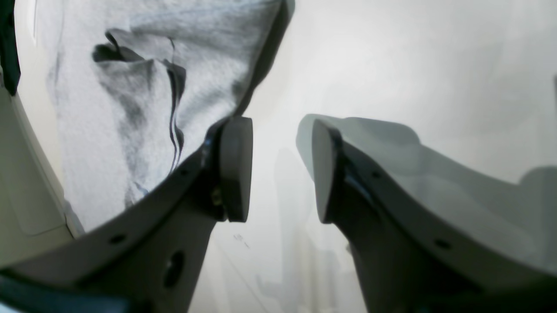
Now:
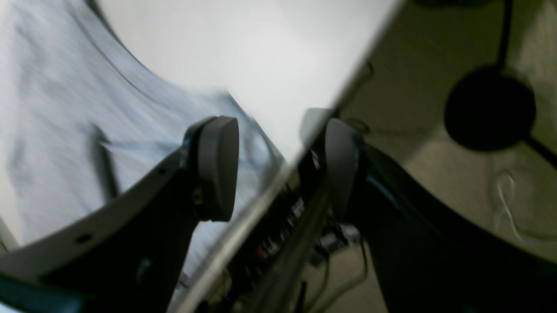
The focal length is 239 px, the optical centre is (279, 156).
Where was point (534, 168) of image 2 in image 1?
out of view
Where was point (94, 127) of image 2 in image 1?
hidden
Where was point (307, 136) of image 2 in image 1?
moved
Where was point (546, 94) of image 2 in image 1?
out of view
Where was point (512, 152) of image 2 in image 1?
out of view
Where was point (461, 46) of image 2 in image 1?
out of view
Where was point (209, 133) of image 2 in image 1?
on the gripper
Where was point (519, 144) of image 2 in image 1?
out of view
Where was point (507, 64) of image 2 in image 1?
out of view
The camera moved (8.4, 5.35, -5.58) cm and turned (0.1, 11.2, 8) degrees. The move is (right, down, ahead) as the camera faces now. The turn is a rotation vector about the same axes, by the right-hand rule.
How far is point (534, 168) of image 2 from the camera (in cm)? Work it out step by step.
In image 1: out of view, so can't triangulate
Depth by eye ≈ 68.1 cm
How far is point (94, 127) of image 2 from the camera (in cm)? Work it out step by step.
In image 1: hidden, so can't triangulate
Depth by eye ≈ 24.5 cm
